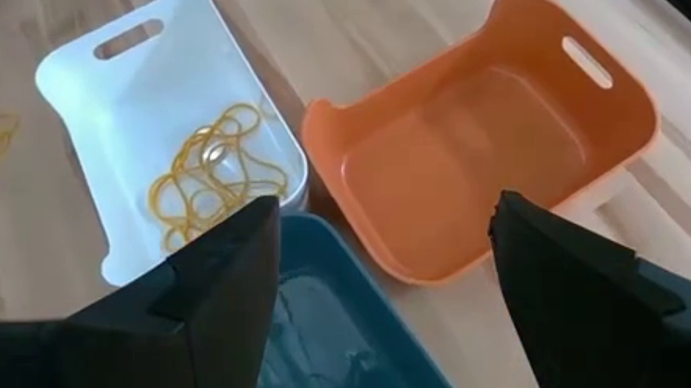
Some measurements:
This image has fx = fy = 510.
Tell me how much farther the gripper must advance to line up with the orange basket at column 520, row 114. A rough figure will do. Answer: 29 centimetres
Question for the scene: gripper goes 50 centimetres ahead in its facing direction — is the white basket at column 132, row 99 still beyond it? Answer: no
What's the lateral misalignment of the white basket at column 132, row 99 relative to the jaws? A rough figure will do. Answer: left 19 centimetres
distance left right from fingers to the orange basket at column 520, row 114? A rough figure will do. Answer: right 13 centimetres
